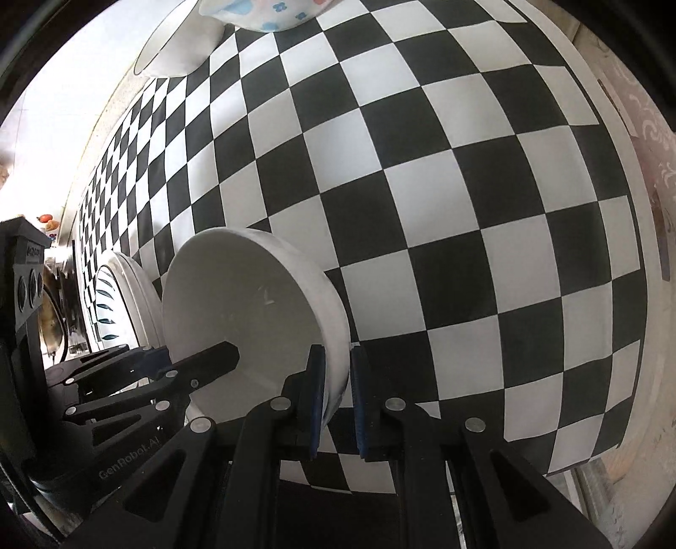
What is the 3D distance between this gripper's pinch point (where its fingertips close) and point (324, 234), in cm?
6.4

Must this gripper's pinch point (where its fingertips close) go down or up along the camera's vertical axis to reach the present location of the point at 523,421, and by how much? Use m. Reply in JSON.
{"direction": "down", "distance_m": 0.038}

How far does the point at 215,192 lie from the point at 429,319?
0.530ft

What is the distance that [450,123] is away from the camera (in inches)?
3.87

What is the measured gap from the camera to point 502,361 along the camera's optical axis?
10.3cm

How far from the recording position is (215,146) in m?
0.161

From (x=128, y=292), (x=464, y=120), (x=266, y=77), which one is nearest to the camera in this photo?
(x=464, y=120)

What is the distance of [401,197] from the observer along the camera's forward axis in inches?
4.53

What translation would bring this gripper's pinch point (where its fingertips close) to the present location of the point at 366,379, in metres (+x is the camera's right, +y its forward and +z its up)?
(0.011, -0.039, 0.002)

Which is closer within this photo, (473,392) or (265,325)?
(473,392)

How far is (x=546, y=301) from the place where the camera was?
91 mm

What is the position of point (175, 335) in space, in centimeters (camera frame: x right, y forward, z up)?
(-9.7, 13.6, -3.0)

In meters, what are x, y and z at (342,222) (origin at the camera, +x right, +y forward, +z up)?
(0.004, 0.129, 0.032)

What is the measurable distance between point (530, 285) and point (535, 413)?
0.071 m

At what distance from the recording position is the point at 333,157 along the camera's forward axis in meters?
0.126

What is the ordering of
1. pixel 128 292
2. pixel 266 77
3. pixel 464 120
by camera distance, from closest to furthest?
pixel 464 120 < pixel 266 77 < pixel 128 292

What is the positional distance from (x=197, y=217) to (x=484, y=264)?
19.2 centimetres

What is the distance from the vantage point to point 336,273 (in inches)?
5.28

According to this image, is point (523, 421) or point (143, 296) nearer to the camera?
point (523, 421)

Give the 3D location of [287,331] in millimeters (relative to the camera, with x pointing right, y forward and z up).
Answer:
(-27, 144, -26)

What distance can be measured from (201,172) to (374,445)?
20.5 cm

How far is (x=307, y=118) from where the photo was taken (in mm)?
128

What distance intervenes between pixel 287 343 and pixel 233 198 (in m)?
0.100

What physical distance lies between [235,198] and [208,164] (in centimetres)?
4.6

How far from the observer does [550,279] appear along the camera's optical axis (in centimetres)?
8.9

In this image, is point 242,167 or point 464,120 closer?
point 464,120

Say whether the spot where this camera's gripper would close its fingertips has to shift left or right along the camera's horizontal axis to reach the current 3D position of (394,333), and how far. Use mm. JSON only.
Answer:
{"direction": "right", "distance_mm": 29}
